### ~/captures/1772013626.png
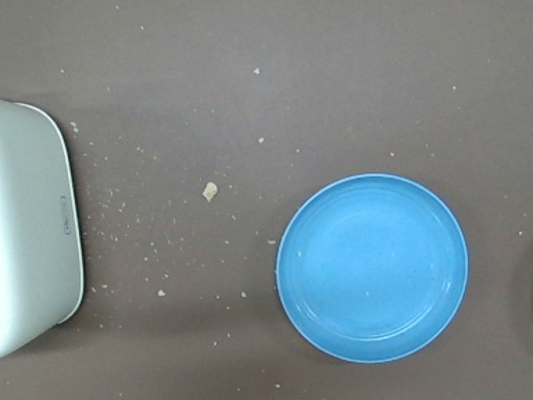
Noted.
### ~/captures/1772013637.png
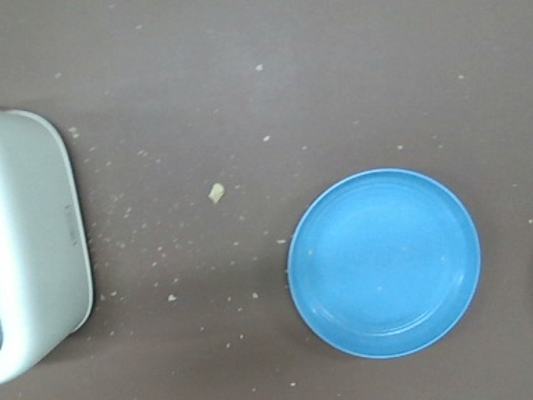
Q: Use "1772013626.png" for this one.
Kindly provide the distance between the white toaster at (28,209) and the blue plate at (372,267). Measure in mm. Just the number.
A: 342
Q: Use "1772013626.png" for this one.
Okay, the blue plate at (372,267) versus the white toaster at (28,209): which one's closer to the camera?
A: white toaster
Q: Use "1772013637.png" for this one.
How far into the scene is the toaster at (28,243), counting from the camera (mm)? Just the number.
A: 421
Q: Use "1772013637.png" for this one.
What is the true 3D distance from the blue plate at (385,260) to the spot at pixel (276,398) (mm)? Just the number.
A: 194
